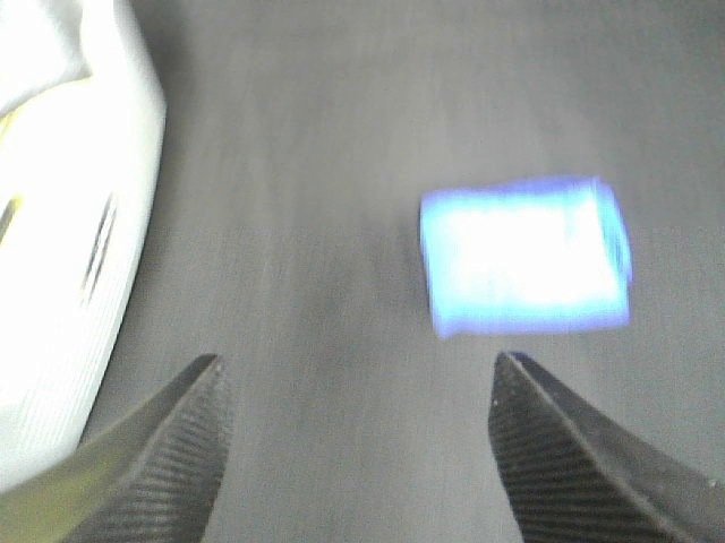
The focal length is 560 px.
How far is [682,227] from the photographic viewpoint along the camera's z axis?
21.24 inches

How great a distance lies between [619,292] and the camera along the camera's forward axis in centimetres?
51.3

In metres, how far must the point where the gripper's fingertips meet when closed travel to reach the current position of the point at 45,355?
0.279

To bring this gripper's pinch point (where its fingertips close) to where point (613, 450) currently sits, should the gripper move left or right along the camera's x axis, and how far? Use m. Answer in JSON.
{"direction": "right", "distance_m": 0.036}

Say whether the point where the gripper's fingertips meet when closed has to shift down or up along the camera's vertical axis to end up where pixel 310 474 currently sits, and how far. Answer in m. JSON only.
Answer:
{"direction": "down", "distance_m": 0.150}

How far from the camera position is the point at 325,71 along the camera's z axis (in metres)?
0.535

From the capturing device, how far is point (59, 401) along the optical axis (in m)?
0.368

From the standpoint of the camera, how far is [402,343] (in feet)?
1.585

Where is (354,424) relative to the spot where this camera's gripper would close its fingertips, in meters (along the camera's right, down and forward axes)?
(-0.005, 0.115, 0.341)

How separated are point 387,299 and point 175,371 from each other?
18.7cm

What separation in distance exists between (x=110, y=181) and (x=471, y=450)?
34.9 centimetres

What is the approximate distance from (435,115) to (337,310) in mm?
211

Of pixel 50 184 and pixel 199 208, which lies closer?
pixel 50 184

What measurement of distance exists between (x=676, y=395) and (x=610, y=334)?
0.077 meters

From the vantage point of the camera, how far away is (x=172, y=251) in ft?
1.571

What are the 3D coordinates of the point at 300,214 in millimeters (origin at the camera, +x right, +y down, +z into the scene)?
(-53, -29, 500)

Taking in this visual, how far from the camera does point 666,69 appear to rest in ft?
1.907

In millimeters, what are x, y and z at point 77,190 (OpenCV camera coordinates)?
(-180, -36, 359)

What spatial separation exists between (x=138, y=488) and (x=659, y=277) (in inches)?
21.51

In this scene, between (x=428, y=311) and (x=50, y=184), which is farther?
(x=428, y=311)

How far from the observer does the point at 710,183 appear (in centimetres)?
55.5

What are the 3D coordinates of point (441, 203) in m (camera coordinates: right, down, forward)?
(0.074, -0.040, 0.511)

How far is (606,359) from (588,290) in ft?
0.225

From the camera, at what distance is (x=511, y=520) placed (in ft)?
1.500

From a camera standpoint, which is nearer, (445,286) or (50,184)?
(50,184)
